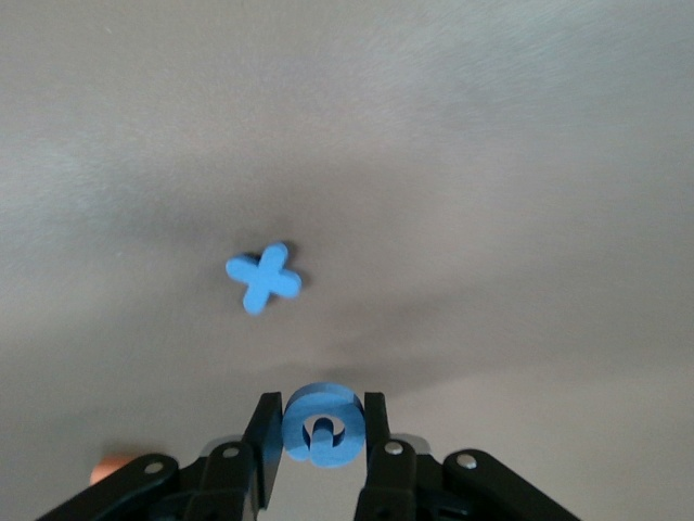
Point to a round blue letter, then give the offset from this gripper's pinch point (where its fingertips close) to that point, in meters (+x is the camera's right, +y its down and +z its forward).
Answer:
[322,426], offset (0.001, 0.000, -0.011)

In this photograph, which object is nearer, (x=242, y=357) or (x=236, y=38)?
(x=236, y=38)

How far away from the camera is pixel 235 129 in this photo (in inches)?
6.27

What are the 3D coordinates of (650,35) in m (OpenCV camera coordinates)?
(0.109, -0.082, 0.151)

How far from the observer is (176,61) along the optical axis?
152mm

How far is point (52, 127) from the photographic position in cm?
15.9

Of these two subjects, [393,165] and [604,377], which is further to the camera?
[604,377]

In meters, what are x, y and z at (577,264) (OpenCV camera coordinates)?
(0.096, 0.001, 0.175)

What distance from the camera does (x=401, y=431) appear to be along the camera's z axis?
198 mm

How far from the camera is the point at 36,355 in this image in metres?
0.187

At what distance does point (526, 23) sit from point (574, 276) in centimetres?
10.1

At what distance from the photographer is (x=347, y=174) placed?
0.539ft

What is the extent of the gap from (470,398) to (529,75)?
138 mm

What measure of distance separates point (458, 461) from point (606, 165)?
12.9 cm

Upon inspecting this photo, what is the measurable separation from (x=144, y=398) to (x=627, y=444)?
0.231m

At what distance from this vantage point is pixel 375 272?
0.176 metres

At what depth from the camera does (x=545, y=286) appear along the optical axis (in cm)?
17.8

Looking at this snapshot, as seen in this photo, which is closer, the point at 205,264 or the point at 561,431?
the point at 205,264
